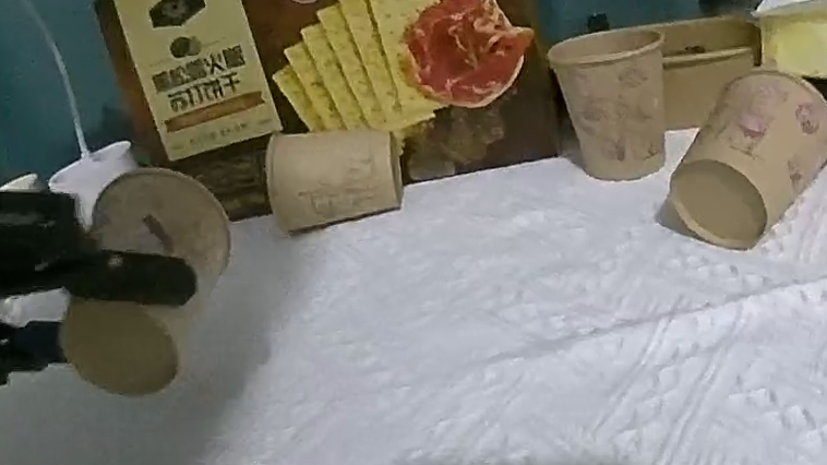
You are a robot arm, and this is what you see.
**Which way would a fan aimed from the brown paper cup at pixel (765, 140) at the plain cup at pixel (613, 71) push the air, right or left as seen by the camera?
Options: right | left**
left

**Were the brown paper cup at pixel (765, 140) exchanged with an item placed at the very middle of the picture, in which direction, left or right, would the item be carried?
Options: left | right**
right

